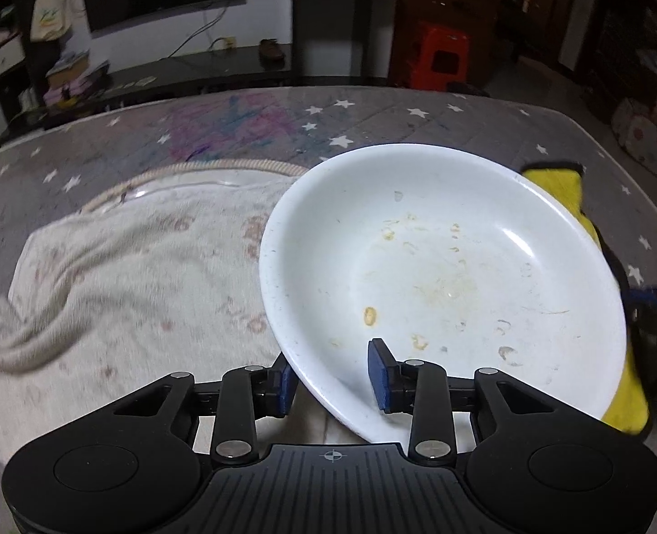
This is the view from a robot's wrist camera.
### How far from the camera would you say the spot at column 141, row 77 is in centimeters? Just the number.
144.9

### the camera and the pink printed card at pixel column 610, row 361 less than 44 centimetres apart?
Pink printed card not found

